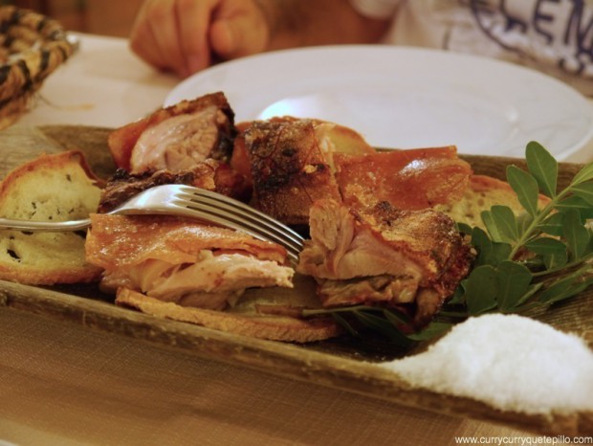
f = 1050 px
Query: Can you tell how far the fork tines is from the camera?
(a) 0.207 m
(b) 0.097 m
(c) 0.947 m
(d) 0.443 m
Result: (d) 0.443 m
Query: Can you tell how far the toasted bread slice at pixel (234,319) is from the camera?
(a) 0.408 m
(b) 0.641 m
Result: (a) 0.408 m
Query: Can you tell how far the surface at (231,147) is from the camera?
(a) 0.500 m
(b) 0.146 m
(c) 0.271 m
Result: (a) 0.500 m
